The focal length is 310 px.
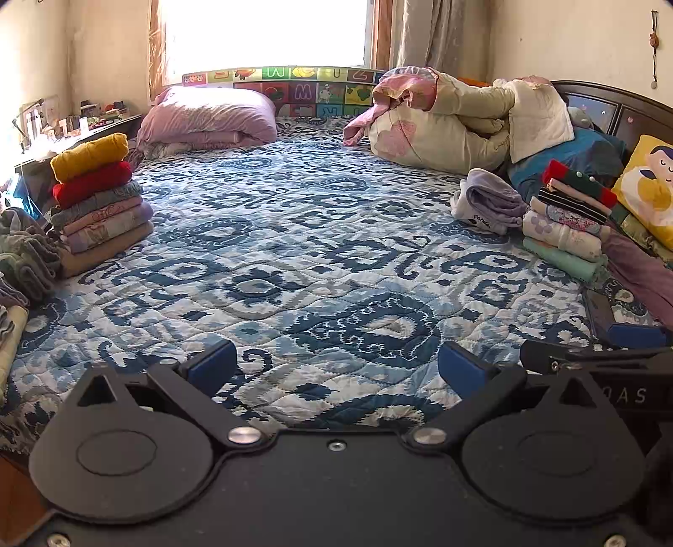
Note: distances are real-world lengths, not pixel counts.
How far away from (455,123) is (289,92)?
45.43 inches

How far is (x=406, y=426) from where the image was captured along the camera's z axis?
12.27 inches

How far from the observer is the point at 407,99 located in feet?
2.986

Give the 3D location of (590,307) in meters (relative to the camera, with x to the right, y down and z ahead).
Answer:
(0.486, 0.069, 0.455)

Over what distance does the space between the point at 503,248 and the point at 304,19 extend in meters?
1.856

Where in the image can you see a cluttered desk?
[63,131]

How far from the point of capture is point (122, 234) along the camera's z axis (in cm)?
55.0

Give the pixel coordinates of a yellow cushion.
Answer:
(648,189)

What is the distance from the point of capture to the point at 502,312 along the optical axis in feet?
1.486

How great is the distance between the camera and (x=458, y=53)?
1.579m

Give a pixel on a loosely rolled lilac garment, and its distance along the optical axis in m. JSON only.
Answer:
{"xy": [490, 202], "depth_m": 0.669}

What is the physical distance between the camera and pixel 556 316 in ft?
1.447

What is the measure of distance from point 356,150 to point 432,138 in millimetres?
412

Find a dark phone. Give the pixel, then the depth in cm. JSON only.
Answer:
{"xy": [600, 314], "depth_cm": 43.7}

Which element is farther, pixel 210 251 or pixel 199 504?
pixel 210 251

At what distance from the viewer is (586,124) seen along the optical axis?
0.764m

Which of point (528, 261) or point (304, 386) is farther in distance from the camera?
point (528, 261)

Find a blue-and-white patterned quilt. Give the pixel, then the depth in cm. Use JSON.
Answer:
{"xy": [320, 253], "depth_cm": 57.1}

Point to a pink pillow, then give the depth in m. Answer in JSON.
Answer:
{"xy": [206, 118], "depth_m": 1.186}

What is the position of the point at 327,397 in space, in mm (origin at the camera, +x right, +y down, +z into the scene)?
(-12, 142, 332)

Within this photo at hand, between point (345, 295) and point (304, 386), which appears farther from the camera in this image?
point (345, 295)

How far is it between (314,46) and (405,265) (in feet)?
5.882

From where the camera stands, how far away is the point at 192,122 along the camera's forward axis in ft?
3.841
